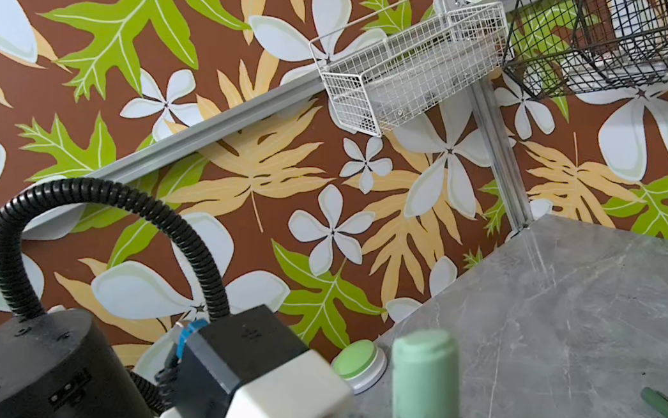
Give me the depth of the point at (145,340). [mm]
700mm
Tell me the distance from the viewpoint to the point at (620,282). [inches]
21.4in
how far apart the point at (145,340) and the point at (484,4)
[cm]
69.9cm
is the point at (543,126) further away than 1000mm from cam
no
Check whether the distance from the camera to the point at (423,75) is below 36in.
yes
